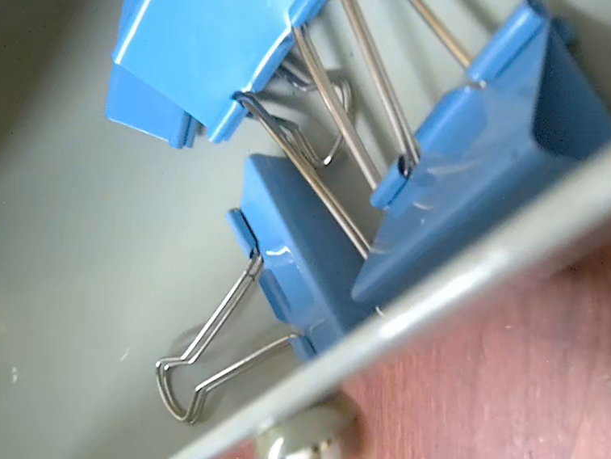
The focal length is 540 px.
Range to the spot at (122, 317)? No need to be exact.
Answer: About 0.17 metres.
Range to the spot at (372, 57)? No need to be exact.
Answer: About 0.12 metres.
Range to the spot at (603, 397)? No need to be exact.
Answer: About 0.11 metres.
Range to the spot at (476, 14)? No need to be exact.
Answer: About 0.11 metres.
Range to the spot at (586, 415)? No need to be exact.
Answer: About 0.12 metres.
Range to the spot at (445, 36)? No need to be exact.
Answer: About 0.11 metres.
